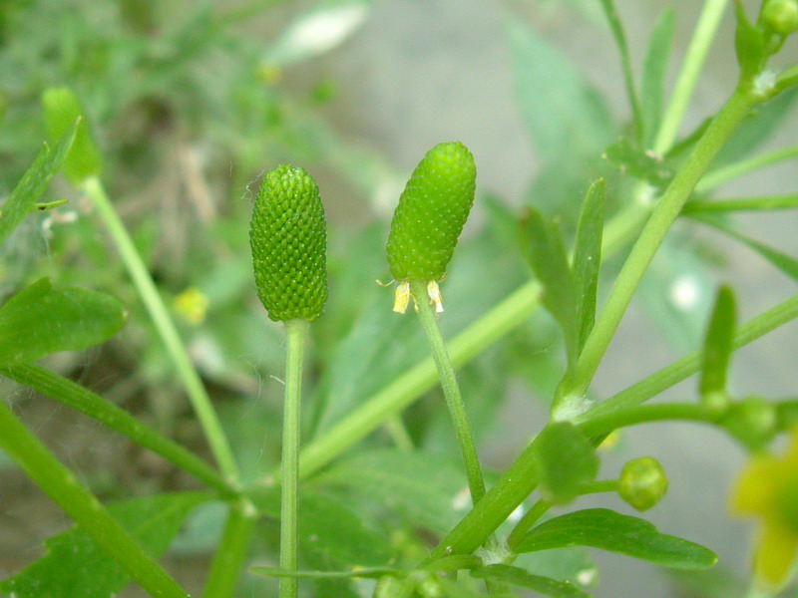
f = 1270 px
> Depth of the elongated green fruit cone @ <432, 217> from the viewer? Tell me briefly.
Estimated at 2.9 inches.
> Depth of the green leaf @ <617, 538> from the viewer? Tell me briefly.
Estimated at 2.8 inches.
> Depth of the spot at pixel <307, 290> from the viewer? Tell me briefly.
Estimated at 3.1 inches.
> Depth of the spot at pixel <722, 332> from the viewer? Tell me briefly.
Estimated at 2.3 inches.
> Depth of the spot at pixel <659, 175> from the viewer? Tell me briefly.
Estimated at 3.7 inches.
> Depth of the spot at pixel <48, 382> from the viewer? Tell me briefly.
Estimated at 2.9 inches.
> Judging from the image, how far is the elongated green fruit cone @ <432, 217> from the green leaf @ <617, 538>? Tell me briefly.
About 0.8 inches apart.
